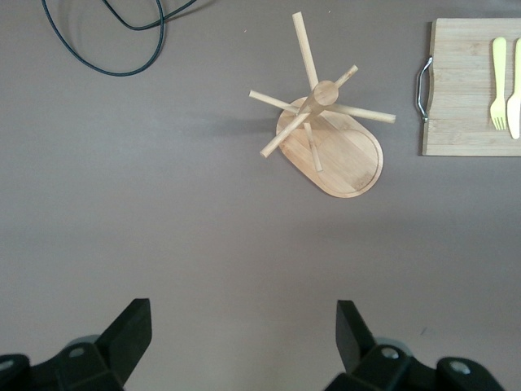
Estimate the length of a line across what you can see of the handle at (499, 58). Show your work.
True size: about 10.1 cm
Endpoints: (499, 37), (499, 97)
Size in the image = 97 - 37 = 60 px
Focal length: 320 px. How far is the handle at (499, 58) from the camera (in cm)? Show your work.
Distance from the camera = focal length * true size / size in the image = 320 * 10.1 / 60 = 53.9 cm
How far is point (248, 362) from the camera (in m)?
0.662
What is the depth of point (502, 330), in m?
0.642
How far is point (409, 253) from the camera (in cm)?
62.5
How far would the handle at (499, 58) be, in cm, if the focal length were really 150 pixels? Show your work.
Distance from the camera = focal length * true size / size in the image = 150 * 10.1 / 60 = 25.2 cm
